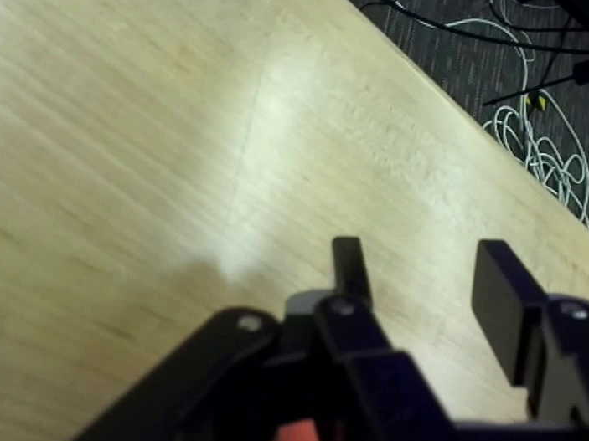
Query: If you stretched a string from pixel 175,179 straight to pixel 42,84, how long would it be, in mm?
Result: 45mm
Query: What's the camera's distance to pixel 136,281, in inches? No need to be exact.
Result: 7in
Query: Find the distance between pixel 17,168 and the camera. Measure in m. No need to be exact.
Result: 0.16m
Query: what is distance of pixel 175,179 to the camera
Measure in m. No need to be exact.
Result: 0.19m
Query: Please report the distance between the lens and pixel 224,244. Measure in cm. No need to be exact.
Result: 19cm
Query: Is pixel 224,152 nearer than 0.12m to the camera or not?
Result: no
